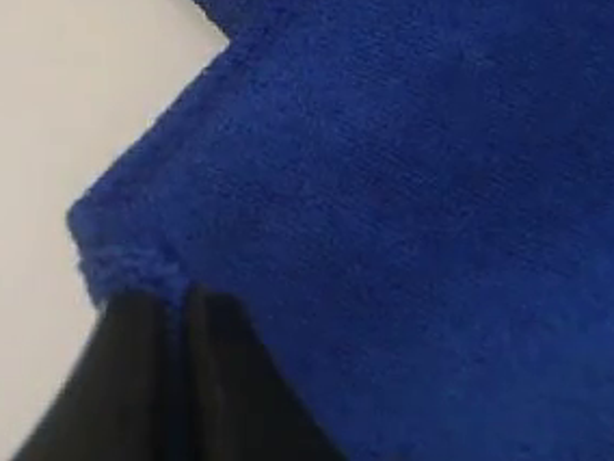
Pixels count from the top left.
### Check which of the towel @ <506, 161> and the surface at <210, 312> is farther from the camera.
the towel @ <506, 161>

